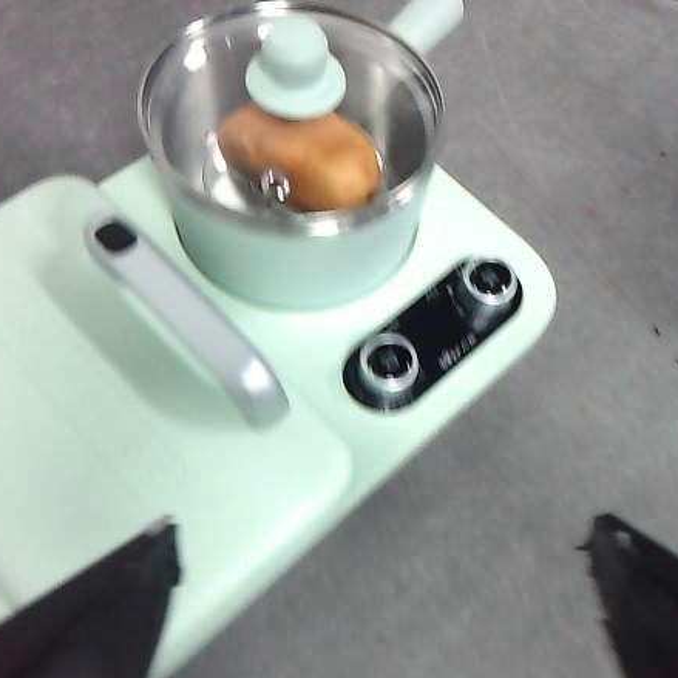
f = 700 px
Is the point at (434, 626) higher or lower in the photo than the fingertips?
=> Lower
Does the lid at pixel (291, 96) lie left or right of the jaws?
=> Left
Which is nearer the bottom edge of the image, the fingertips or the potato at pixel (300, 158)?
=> The fingertips
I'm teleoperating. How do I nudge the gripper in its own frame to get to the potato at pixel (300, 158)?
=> 4.6 cm left; 4.6 cm up; 28.6 cm forward
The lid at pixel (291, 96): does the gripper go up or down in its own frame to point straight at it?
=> Up
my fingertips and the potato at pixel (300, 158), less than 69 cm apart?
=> Yes
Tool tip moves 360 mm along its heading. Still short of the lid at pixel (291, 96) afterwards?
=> No
